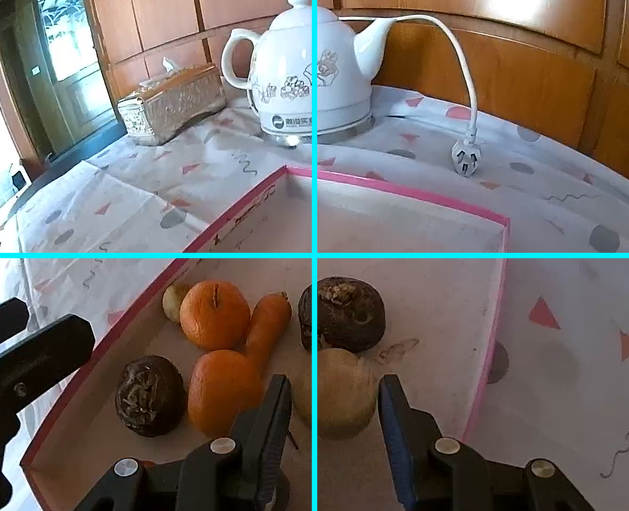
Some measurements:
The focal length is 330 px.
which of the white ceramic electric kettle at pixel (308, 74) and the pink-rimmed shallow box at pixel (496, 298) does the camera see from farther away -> the white ceramic electric kettle
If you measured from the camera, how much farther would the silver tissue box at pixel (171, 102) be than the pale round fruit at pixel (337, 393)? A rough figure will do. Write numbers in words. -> three hundred seventy-seven millimetres
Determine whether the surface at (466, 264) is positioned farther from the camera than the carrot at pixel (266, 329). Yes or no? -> yes
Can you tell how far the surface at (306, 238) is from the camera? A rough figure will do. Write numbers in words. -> two hundred forty-two millimetres
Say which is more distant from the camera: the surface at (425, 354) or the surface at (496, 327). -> the surface at (425, 354)
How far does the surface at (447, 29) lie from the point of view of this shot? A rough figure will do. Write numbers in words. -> two hundred seventy-three millimetres
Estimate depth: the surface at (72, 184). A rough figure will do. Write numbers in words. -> four hundred fifty-five millimetres
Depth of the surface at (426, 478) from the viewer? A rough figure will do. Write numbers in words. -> sixty-two millimetres
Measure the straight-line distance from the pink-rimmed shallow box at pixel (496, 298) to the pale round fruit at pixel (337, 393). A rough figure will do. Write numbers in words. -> one hundred eight millimetres
